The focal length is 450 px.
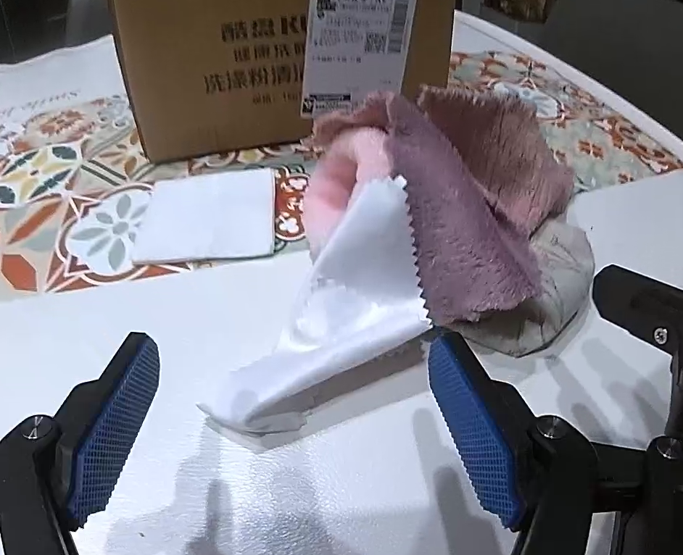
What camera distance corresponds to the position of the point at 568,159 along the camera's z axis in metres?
0.310

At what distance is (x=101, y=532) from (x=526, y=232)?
0.220 m

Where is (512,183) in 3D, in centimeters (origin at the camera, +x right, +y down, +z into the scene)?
(8.7, -4.5, 21.0)

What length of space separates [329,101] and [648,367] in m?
0.261

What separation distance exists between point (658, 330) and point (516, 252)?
0.281 ft

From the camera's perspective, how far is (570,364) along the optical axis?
0.614 ft

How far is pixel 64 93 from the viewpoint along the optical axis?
0.413 meters

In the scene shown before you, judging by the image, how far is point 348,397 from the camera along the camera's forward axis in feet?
0.585

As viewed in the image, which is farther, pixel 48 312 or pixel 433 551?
pixel 48 312

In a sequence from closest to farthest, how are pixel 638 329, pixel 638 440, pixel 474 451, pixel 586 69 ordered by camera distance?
pixel 474 451, pixel 638 329, pixel 638 440, pixel 586 69

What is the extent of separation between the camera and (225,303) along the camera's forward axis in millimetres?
210

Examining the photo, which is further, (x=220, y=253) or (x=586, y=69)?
(x=586, y=69)

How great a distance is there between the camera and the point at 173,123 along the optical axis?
10.76 inches

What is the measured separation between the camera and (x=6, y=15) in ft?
3.494

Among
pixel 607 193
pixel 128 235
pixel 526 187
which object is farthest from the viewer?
pixel 607 193

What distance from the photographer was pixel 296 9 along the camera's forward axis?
23.8 cm

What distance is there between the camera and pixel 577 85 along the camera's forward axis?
43.0cm

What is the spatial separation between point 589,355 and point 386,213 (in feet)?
0.410

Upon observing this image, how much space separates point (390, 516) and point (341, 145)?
0.512ft

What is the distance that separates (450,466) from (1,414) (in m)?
0.195

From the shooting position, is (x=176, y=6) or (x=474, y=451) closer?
(x=474, y=451)

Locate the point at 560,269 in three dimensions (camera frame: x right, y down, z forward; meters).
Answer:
(0.104, -0.001, 0.193)

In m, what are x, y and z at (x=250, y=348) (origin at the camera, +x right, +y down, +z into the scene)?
(-0.040, 0.032, 0.193)
